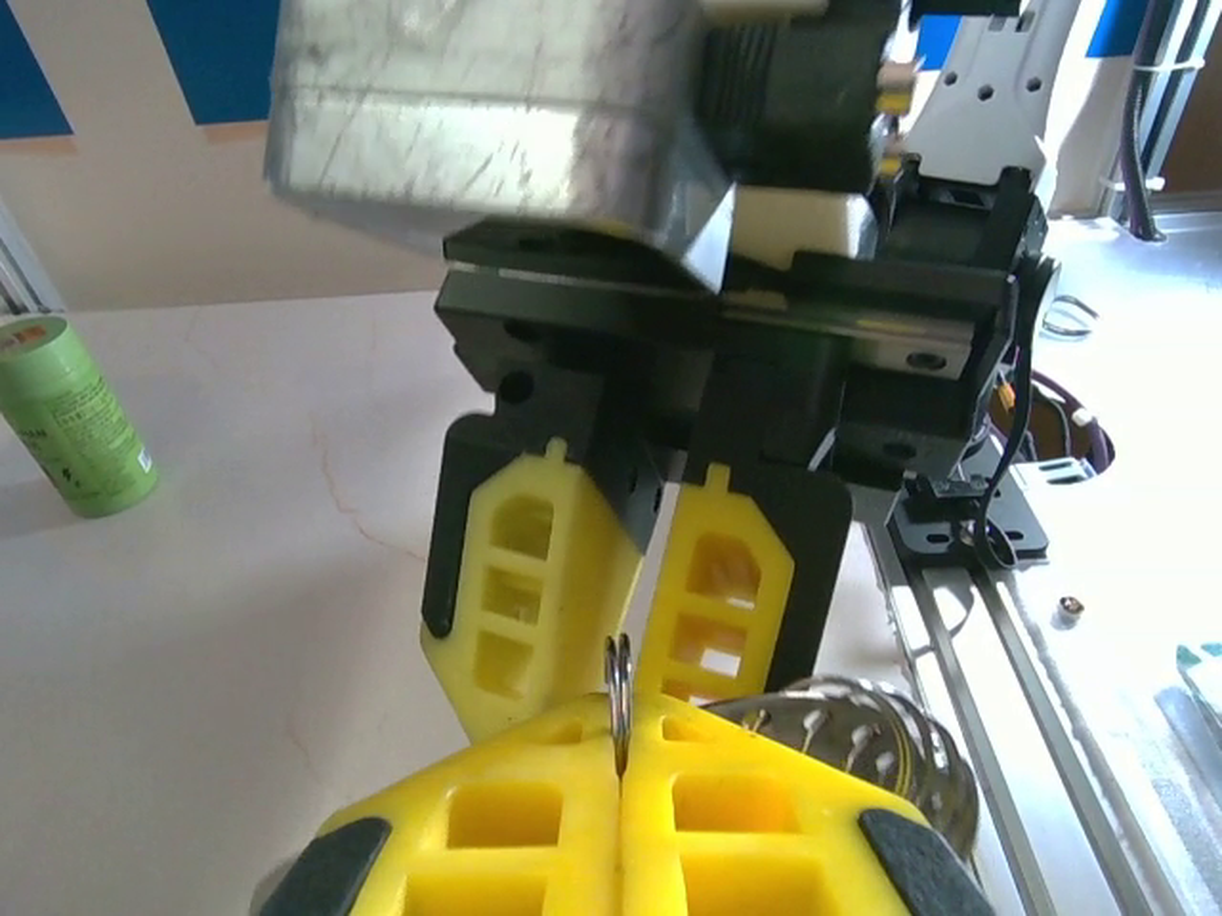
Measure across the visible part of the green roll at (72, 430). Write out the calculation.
Actual size ≈ 11.6 cm
Edge pixels: (8, 323), (121, 511)
Size in pixels = √((121 − 8)² + (511 − 323)²) = 219 px
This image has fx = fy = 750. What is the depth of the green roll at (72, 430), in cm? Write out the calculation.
Distance = focal length × actual size ÷ size in pixels = 750 × 11.6 ÷ 219 = 39.7 cm
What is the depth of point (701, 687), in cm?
11.2
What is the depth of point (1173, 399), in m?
0.442
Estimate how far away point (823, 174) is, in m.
0.075
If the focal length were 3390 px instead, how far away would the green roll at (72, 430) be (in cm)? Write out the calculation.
Distance = focal length × actual size ÷ size in pixels = 3390 × 11.6 ÷ 219 = 179.6 cm
